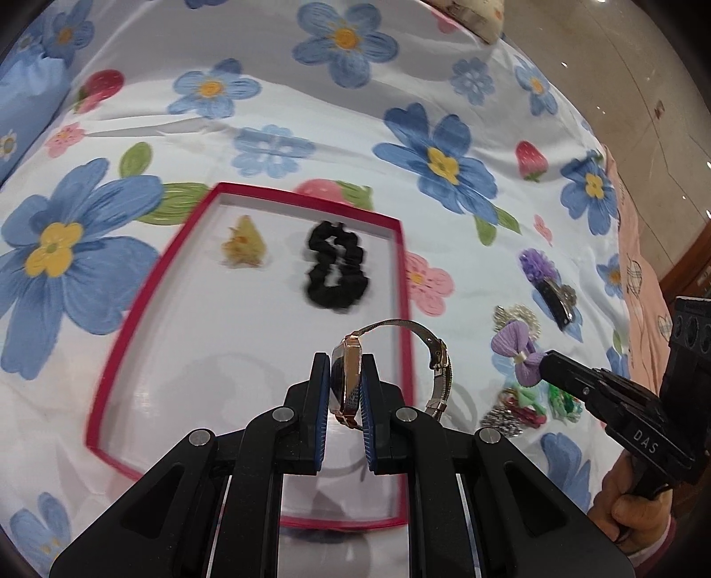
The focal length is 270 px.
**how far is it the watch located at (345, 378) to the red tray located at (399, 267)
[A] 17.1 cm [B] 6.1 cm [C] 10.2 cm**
[A] 17.1 cm

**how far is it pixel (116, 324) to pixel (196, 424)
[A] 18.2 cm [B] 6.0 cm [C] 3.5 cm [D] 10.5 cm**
[D] 10.5 cm

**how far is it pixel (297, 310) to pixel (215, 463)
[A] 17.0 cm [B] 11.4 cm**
[A] 17.0 cm

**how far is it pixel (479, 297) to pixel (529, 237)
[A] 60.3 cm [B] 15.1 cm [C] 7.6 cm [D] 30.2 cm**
[D] 30.2 cm

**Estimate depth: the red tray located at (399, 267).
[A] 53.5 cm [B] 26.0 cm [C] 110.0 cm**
[B] 26.0 cm

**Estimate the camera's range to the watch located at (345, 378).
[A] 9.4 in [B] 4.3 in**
[B] 4.3 in

